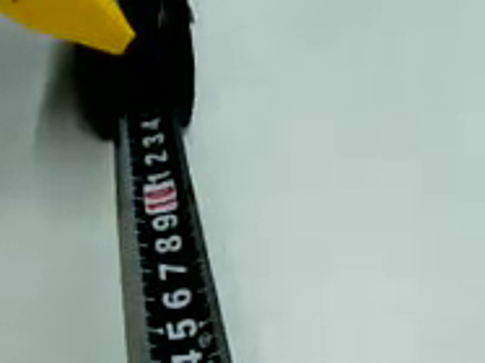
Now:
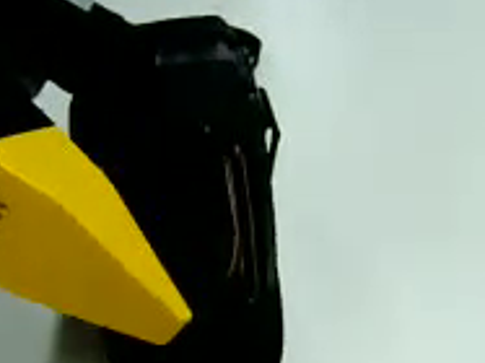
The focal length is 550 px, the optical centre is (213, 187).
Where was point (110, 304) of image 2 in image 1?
[93, 36]
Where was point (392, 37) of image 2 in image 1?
out of view
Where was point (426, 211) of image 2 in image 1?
[319, 35]
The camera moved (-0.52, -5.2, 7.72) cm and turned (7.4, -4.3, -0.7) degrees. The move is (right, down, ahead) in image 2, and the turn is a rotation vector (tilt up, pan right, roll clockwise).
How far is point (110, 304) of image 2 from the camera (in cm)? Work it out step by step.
Match in image 1: (93, 36)
Lens distortion: too large to triangulate
Depth by eye ≈ 10.9 cm
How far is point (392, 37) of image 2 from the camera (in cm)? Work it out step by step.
Match in image 1: out of view, so can't triangulate
Depth by eye ≈ 32.3 cm
